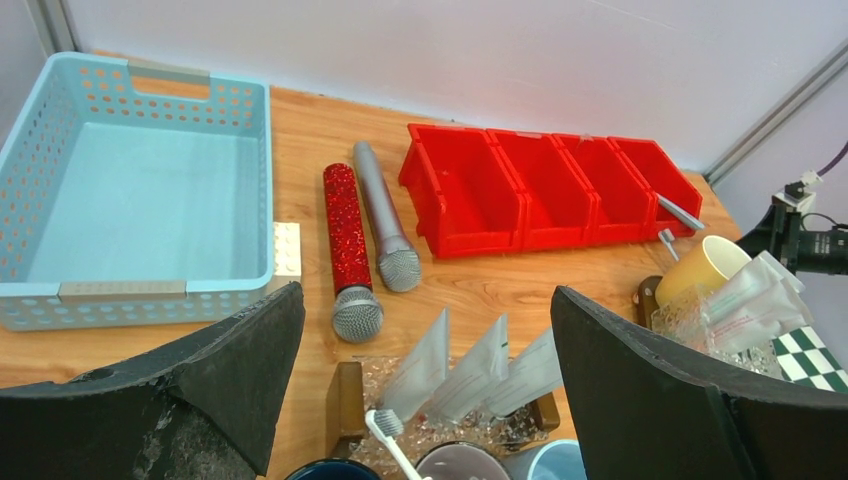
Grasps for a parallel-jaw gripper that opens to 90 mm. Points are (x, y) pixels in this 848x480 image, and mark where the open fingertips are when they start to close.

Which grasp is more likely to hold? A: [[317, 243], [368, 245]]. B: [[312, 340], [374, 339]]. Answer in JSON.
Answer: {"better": "A", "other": "finger_hits_object"}

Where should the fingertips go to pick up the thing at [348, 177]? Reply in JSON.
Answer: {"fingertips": [[318, 262], [367, 238]]}

